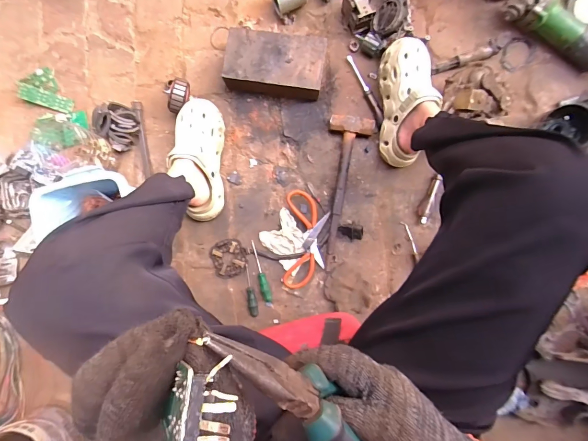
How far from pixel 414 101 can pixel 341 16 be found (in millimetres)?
288

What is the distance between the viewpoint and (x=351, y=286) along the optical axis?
773mm

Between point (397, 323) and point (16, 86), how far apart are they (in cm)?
99.3

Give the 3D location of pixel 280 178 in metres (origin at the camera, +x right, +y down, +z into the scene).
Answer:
(-0.034, -0.102, 0.781)

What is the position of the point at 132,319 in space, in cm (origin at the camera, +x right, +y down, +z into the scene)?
(-17.4, 10.6, 35.3)

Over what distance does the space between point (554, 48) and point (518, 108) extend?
0.455 ft

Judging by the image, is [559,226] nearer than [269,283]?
Yes

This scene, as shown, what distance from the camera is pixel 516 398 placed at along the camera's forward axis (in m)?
0.745

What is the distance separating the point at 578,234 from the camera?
0.293 metres

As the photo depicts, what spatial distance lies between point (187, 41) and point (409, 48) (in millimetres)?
505

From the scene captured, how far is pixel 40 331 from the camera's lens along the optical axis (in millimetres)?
325

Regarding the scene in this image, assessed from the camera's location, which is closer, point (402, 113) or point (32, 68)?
point (402, 113)

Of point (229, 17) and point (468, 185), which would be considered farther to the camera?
point (229, 17)

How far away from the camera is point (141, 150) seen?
0.774m

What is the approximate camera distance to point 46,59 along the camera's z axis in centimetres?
77.4

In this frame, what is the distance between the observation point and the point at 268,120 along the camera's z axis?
30.60 inches

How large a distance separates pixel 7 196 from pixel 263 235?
61.6 cm

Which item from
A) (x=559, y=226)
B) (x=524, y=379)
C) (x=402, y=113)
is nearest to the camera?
(x=559, y=226)

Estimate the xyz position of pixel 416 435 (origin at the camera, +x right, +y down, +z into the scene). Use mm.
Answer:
(72, 127, 197)

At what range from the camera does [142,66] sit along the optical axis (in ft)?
2.556

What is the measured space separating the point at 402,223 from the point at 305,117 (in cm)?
33.5

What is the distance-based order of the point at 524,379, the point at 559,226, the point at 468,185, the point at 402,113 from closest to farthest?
the point at 559,226 < the point at 468,185 < the point at 402,113 < the point at 524,379

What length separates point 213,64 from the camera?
77.0 cm
